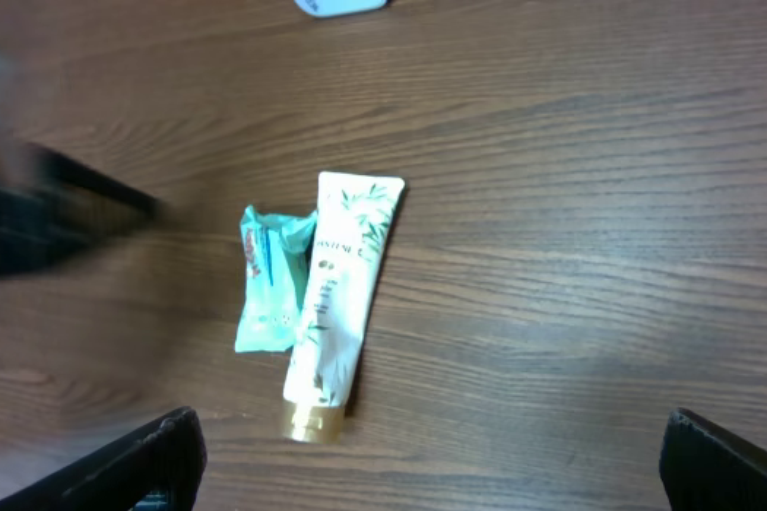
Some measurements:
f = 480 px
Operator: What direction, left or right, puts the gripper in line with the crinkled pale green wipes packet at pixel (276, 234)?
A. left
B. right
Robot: A.
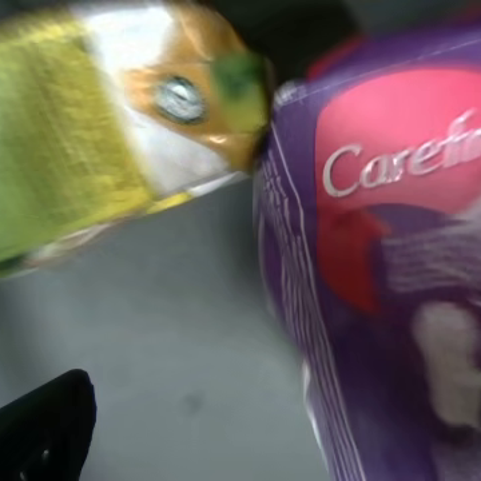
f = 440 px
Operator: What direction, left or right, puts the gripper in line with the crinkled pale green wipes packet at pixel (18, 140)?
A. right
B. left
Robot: B.
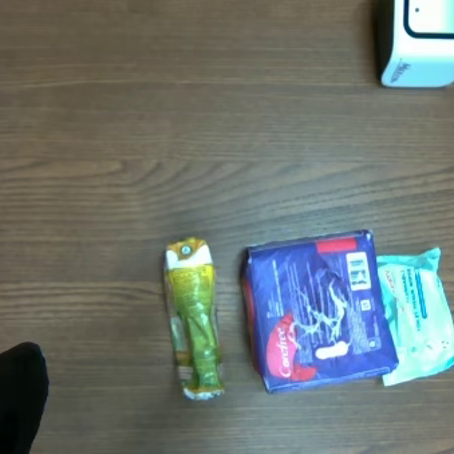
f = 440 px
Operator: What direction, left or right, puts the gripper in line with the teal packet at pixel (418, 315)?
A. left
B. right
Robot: B.
